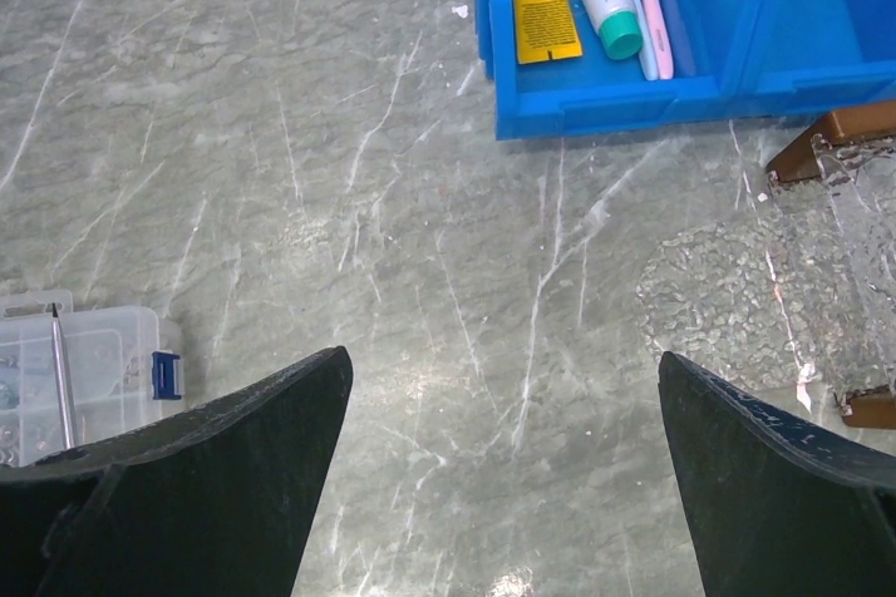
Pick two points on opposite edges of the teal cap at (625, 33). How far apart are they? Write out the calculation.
Physical span ≈ 2.7 cm
Endpoints: (601, 42), (639, 29)
Apparent span = √((639 - 601)² + (42 - 29)²) = 40 px
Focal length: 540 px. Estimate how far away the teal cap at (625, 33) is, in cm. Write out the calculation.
Depth = focal length · physical span / apparent span = 540 · 2.7 / 40 = 36.5 cm
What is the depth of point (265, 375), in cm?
34.0
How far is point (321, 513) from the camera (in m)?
0.33
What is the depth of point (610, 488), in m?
0.34
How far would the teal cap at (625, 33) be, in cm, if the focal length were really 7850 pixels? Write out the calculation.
Depth = focal length · physical span / apparent span = 7850 · 2.7 / 40 = 529.9 cm
